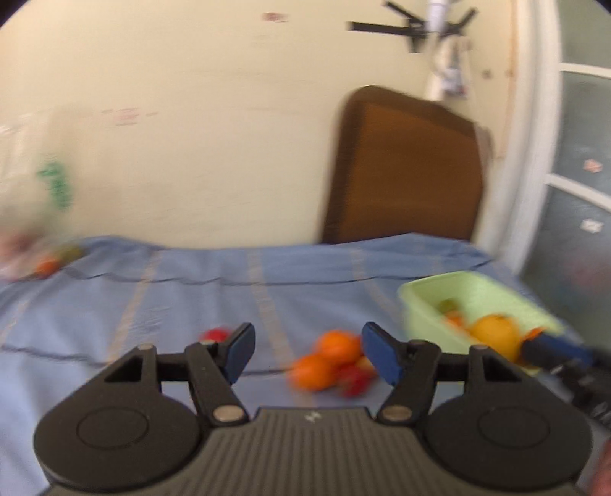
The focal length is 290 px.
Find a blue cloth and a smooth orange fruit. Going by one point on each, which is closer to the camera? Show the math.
Blue cloth: at (130, 293), depth ≈ 28.9 cm
Smooth orange fruit: at (312, 372), depth ≈ 20.8 cm
Comparison: 20.8 < 28.9
Closer: smooth orange fruit
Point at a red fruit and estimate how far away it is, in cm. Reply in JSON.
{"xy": [353, 379], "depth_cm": 21.0}
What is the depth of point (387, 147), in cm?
43.2
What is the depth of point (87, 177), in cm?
33.0
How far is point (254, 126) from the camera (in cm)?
38.5
